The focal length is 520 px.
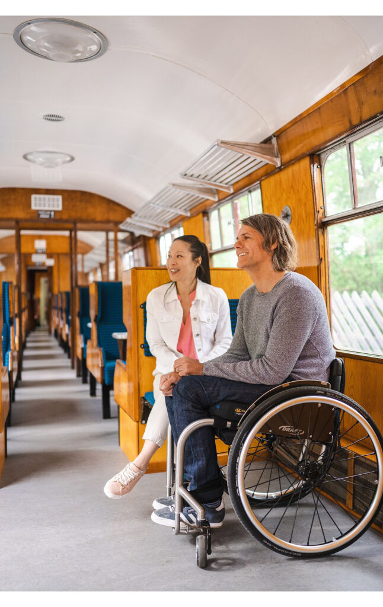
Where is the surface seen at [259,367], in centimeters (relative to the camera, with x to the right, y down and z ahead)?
(28, 26, 212)

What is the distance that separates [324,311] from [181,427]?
2.55ft

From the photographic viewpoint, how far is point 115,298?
5168 mm

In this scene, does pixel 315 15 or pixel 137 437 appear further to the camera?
pixel 137 437

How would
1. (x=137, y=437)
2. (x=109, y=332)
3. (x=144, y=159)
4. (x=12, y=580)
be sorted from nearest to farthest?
(x=12, y=580) < (x=137, y=437) < (x=109, y=332) < (x=144, y=159)

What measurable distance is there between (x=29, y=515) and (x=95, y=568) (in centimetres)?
73

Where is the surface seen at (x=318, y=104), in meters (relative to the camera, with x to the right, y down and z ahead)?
(0.87, -1.36, 3.56)

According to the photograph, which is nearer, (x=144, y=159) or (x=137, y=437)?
(x=137, y=437)

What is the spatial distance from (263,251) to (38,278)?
2465cm

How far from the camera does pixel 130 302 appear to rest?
3.31 meters

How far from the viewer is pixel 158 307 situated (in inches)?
117

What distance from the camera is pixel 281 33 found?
3102 mm

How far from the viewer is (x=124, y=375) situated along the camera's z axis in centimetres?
360

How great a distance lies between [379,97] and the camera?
292 centimetres

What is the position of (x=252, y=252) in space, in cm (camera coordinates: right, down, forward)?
(28, -23, 239)

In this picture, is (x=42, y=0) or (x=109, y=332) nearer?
(x=42, y=0)

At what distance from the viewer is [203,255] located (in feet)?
10.1

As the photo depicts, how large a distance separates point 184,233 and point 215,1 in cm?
412

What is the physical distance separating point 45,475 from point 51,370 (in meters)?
5.36

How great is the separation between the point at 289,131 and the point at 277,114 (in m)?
0.16

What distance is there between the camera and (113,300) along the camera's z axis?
5164 mm

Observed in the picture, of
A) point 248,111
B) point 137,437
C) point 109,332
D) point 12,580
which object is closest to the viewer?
point 12,580

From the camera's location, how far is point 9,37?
12.2 ft
